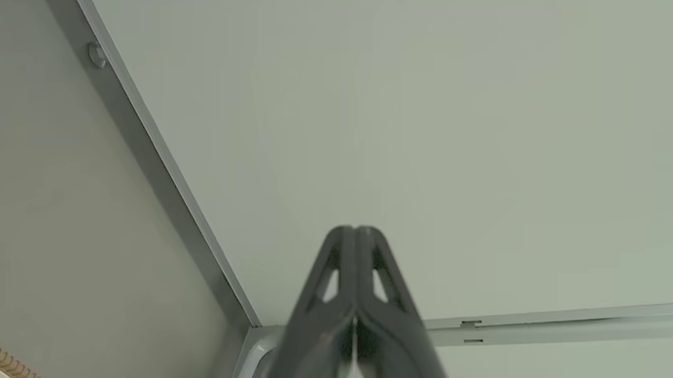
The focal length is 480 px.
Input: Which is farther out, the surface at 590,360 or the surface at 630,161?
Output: surface at 590,360
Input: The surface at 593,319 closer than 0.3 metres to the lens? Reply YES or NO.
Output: NO.
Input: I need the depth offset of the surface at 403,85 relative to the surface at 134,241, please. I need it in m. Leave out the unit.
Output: -0.129
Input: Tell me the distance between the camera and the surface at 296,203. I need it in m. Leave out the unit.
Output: 0.732
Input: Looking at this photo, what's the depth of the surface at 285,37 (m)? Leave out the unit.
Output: 0.586
